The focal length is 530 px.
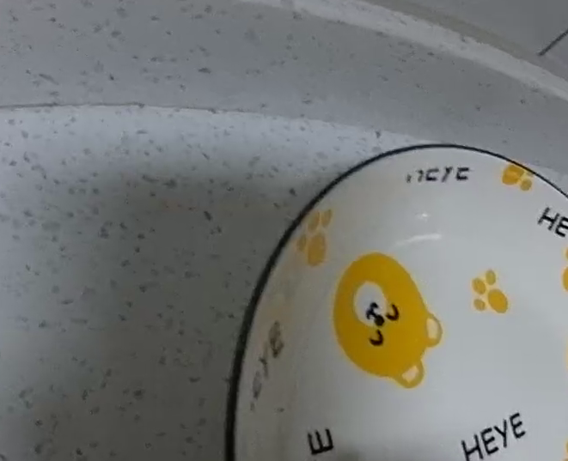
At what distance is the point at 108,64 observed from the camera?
0.377 feet

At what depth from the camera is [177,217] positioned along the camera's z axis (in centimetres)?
12.3

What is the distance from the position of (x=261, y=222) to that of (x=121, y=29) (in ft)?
0.192

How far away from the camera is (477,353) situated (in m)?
0.148

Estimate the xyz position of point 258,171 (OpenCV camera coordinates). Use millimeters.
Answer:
(-7, -16, 138)

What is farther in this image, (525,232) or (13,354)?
(525,232)

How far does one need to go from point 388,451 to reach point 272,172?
0.260 ft

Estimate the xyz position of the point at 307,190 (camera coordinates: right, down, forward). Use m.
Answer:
(0.006, -0.011, 0.143)

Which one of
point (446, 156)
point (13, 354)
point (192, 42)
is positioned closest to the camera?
point (13, 354)

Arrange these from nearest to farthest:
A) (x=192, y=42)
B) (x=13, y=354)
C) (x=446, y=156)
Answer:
(x=13, y=354) < (x=192, y=42) < (x=446, y=156)

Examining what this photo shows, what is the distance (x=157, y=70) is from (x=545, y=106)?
12.3 cm

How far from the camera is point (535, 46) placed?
146mm

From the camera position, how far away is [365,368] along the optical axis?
0.426ft

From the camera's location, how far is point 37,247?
10.5 centimetres

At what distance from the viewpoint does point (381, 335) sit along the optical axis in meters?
0.136

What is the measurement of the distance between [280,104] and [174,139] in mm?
31

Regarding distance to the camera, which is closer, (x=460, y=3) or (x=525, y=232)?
(x=460, y=3)

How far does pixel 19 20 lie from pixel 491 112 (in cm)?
13.7

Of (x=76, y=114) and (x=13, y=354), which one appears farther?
(x=76, y=114)

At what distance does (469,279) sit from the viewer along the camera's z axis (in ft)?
0.505

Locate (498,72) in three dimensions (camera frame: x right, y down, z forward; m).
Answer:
(0.063, -0.050, 0.145)

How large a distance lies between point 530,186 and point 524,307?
0.040 meters

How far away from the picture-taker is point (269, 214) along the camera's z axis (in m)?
0.135
